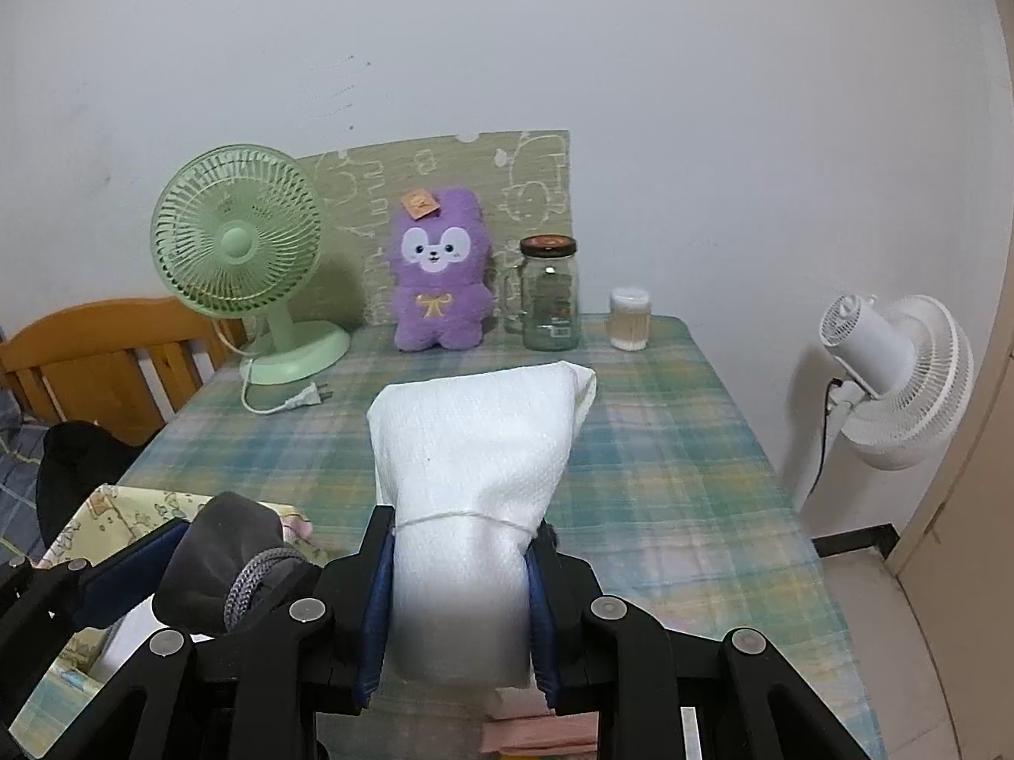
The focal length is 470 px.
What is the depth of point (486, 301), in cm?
61.4
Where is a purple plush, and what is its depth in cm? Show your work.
Pixel: (440, 251)
Endpoints: (392, 271), (484, 267)
Apparent size = sqrt((484 - 392)**2 + (271 - 267)**2) = 92 px
Physical size ~ 12.2 cm
Distance from the camera = focal length * physical size / apparent size = 470 * 12.2 / 92 = 62.3 cm
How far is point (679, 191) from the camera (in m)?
0.567
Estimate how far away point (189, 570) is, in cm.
12.9
